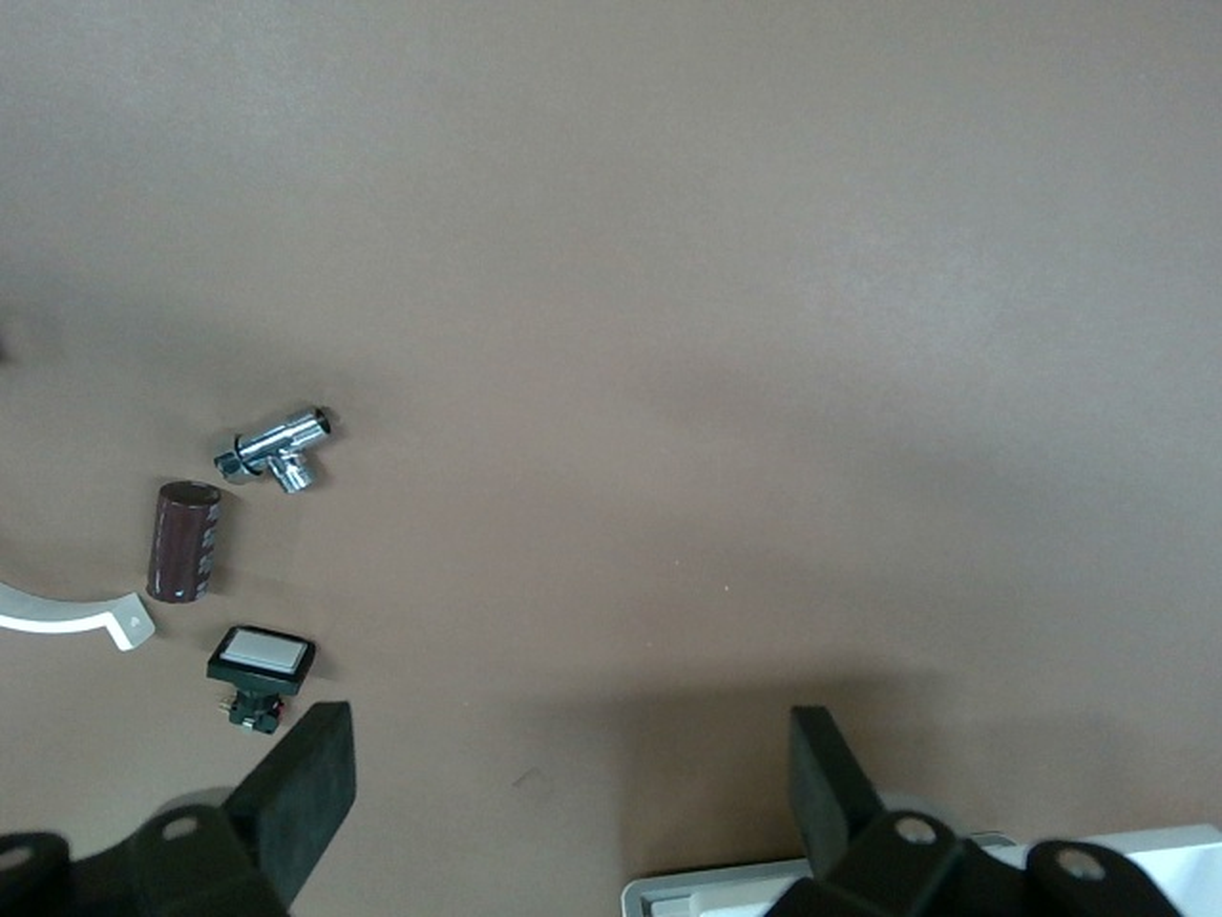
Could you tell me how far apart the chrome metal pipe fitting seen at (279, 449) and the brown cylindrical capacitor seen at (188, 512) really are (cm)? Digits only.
5.9
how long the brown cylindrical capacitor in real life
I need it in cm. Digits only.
6.7
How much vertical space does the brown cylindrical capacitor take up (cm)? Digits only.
2.4
